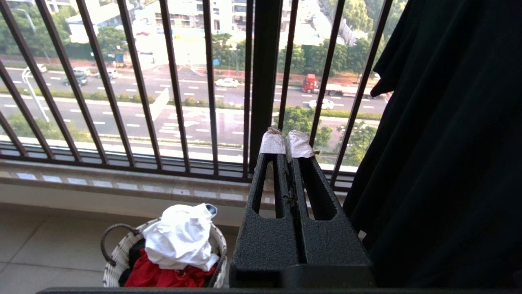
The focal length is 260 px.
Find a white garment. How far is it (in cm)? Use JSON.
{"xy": [178, 248], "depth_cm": 77.7}
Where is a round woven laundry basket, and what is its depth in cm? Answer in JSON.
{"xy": [116, 266], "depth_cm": 83.8}
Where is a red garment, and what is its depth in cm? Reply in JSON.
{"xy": [147, 276], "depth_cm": 79.1}
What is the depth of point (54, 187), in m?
1.329
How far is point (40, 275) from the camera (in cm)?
116.2
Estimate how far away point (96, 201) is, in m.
1.380
